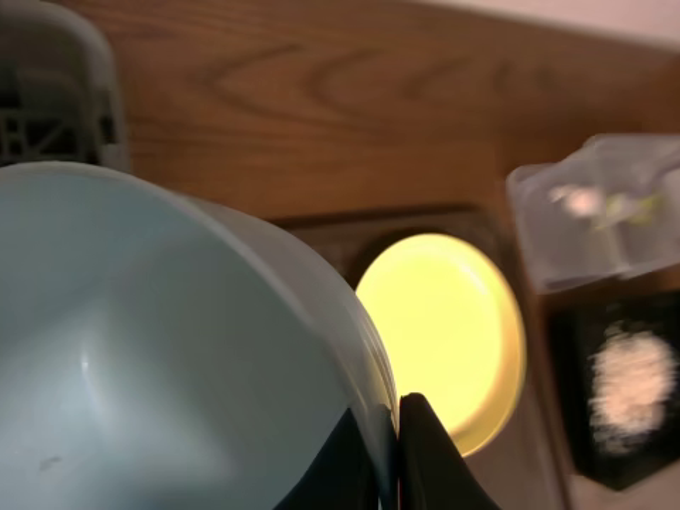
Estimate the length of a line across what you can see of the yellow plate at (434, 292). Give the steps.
Actual span: about 18.6 cm
Edges: (413, 237), (491, 438)
Span in pixels = sqrt((491 - 413)^2 + (438 - 237)^2) = 216 px
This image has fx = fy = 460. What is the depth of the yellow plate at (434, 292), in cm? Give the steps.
Depth = focal length * actual span / span in pixels = 460 * 18.6 / 216 = 39.6 cm
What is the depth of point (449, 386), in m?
0.404
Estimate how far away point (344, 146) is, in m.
0.402
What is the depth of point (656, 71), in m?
0.746
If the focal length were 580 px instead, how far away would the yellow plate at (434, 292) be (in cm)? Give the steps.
Depth = focal length * actual span / span in pixels = 580 * 18.6 / 216 = 49.9 cm
